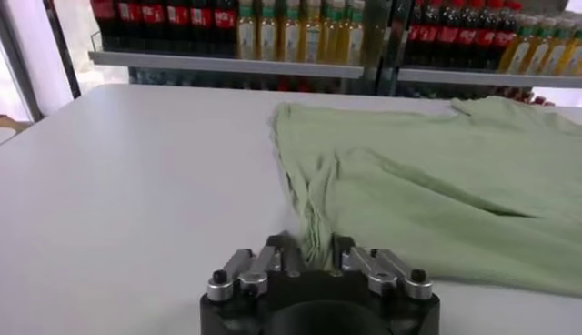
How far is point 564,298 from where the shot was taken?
25.9 cm

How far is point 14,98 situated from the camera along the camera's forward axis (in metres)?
1.610

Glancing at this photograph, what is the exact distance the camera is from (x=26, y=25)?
4.632ft

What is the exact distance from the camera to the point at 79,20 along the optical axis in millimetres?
1343

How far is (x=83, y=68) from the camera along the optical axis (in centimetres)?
145.8

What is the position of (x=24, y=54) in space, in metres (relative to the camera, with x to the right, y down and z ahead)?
(-1.345, -0.578, 1.477)

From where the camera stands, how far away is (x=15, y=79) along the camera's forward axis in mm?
1518

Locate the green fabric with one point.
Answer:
(436, 182)

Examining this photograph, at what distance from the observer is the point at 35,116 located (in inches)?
65.25

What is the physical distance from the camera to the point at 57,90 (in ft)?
5.298

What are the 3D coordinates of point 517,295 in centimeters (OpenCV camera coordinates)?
(19.4, 10.8, 25.5)
